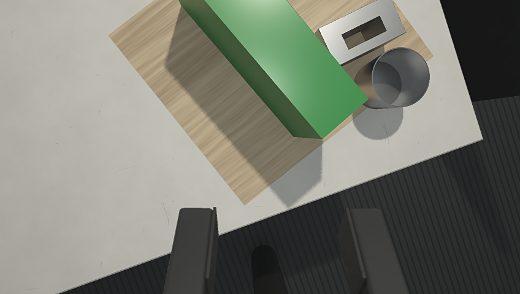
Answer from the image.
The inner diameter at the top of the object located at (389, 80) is 6.1 centimeters.
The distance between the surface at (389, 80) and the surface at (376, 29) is 6.7 centimeters.
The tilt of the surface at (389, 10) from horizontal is 0 degrees.
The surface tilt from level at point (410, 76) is 88 degrees.
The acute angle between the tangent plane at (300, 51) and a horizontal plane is 0 degrees.
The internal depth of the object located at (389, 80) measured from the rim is 5.9 centimeters.
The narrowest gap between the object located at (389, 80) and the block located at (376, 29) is 0.9 centimeters.
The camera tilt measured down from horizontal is 86 degrees.
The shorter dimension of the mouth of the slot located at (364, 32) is 1.8 centimeters.
